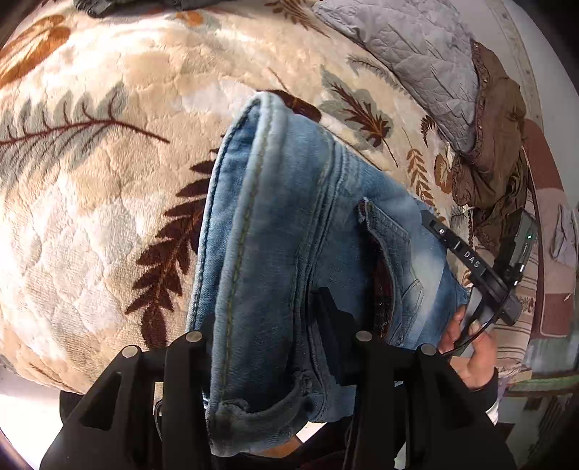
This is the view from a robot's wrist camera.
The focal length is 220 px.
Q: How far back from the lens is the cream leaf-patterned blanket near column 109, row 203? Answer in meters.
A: 0.091 meters
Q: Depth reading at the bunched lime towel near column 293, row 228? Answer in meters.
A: This photo doesn't show any bunched lime towel.
